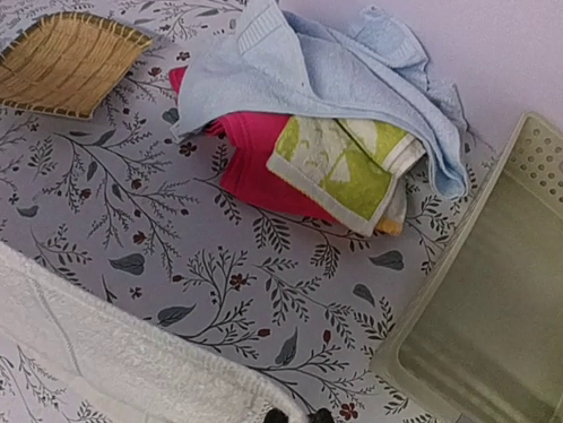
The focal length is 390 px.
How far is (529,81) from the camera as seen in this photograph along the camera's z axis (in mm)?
307

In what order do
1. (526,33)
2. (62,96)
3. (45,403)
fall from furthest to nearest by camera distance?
(62,96), (526,33), (45,403)

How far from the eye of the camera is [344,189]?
31.4 cm

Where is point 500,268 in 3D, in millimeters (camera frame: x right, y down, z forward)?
(208, 53, 324)

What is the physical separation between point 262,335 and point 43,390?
19.6cm

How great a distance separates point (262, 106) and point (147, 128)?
138 millimetres

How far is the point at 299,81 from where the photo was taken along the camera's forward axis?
306 mm

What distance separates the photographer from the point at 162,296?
0.988ft

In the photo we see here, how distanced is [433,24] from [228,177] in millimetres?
256

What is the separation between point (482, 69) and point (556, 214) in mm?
180

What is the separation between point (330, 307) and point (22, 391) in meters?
0.28

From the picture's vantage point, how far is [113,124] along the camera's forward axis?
378mm

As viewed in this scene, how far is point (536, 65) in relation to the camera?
29.0 centimetres

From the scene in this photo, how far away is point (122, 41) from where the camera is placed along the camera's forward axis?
0.40 metres

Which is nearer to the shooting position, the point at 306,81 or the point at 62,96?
the point at 306,81

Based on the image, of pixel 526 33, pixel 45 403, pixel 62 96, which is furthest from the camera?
pixel 62 96

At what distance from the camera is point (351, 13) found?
0.40m

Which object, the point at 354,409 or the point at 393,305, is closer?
the point at 354,409

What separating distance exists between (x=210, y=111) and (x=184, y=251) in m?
0.12

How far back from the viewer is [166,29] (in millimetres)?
452

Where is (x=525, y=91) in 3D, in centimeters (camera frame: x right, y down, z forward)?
(24.0, -12.2, 31.7)

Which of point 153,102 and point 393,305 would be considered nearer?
point 393,305

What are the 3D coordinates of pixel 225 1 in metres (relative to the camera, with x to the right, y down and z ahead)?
(-0.080, -0.295, 0.485)
